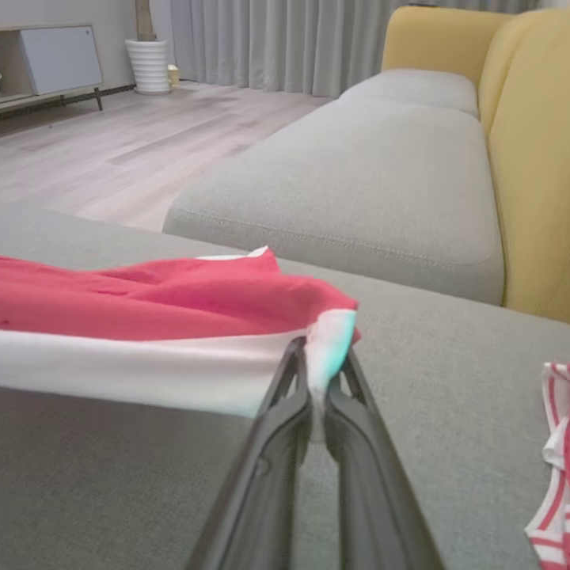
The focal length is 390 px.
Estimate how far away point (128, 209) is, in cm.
138.1
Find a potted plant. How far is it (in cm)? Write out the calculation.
Location: (146, 50)
Endpoints: (127, 52), (165, 43)
Apparent size = sqrt((165 - 127)^2 + (52 - 43)^2) = 39 px
Physical size: about 30.0 cm
Distance = focal length * physical size / apparent size = 390 * 30.0 / 39 = 300.0 cm
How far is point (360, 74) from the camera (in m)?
3.279
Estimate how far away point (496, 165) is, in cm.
92.0
